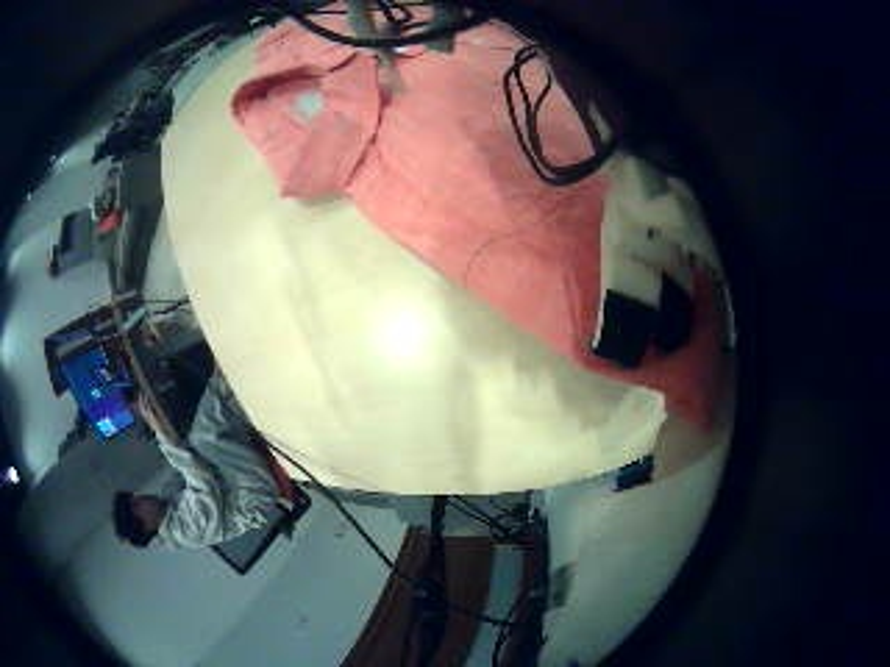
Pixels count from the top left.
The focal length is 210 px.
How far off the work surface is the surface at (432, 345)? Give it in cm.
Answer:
Roughly 0.0 centimetres.
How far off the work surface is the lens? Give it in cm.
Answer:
Roughly 13.7 centimetres.
